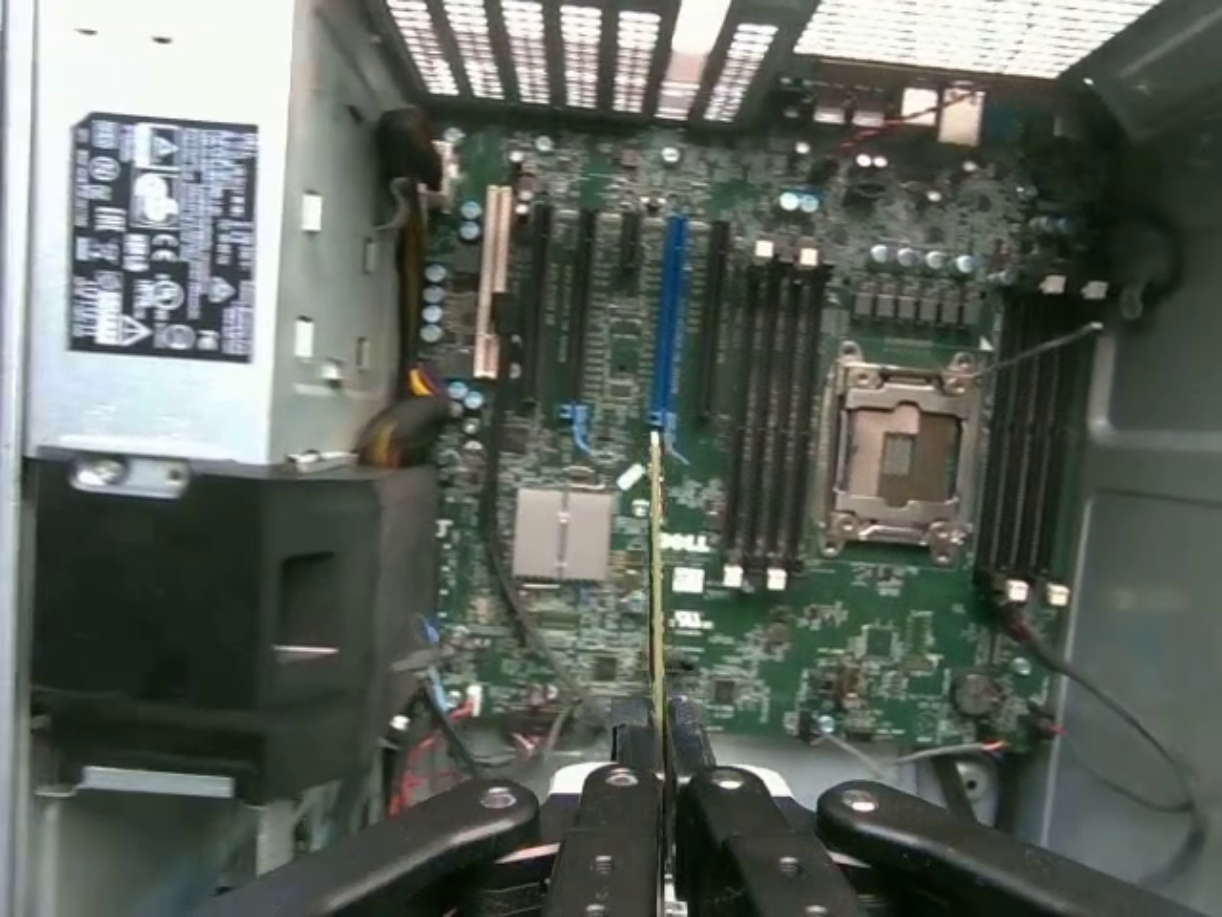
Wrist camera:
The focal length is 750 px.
> Along the camera's left-right direction, which way would the power supply seen at (172,228) have to move to get closer to the processor socket seen at (900,459): right or left?
right
> In the image, which direction should the processor socket seen at (900,459) be nudged to increase its distance from the power supply seen at (172,228), left or right?
right
> If the items were listed from top to bottom as they appear in the image, would the processor socket seen at (900,459) come before the power supply seen at (172,228)?
no
